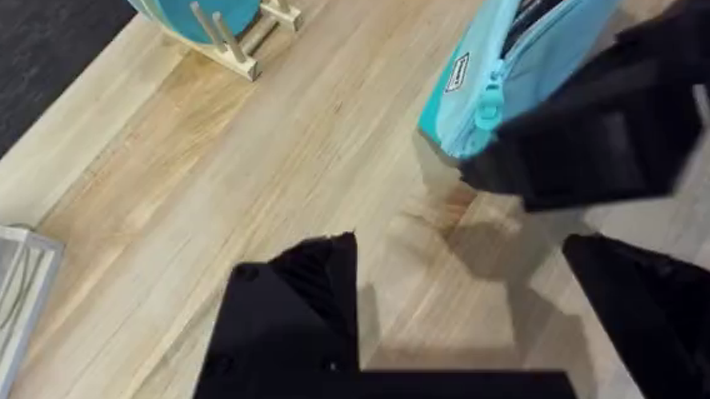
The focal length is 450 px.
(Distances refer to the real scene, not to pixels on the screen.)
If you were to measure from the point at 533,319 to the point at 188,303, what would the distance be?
0.27 metres

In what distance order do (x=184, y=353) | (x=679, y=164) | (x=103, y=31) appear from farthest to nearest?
(x=103, y=31), (x=184, y=353), (x=679, y=164)

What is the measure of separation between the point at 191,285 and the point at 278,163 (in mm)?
126

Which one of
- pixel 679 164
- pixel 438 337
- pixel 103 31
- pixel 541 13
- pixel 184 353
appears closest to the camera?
pixel 679 164

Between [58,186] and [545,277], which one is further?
[58,186]

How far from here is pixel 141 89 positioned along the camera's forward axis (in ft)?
1.50

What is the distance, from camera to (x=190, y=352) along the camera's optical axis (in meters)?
0.35

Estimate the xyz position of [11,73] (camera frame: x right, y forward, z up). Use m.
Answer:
(-1.271, 1.709, 0.467)

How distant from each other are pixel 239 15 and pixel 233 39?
0.06m

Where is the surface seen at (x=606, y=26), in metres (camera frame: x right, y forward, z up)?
(0.223, 0.405, 0.153)

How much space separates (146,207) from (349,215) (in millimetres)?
184

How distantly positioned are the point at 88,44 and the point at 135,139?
1575mm

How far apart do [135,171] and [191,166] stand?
2.17 inches

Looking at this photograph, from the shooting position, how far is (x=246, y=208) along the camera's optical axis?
1.289ft

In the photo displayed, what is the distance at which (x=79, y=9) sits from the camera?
1778 millimetres

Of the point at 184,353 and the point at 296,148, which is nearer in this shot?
the point at 184,353

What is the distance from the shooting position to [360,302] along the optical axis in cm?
34.9

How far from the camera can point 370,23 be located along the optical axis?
445 millimetres

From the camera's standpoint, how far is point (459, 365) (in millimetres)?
323

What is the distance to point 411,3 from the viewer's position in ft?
1.47

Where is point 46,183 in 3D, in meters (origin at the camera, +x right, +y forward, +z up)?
(-0.291, 0.433, 0.015)

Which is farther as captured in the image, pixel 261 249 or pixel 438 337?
pixel 261 249

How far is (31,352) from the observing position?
0.38 meters
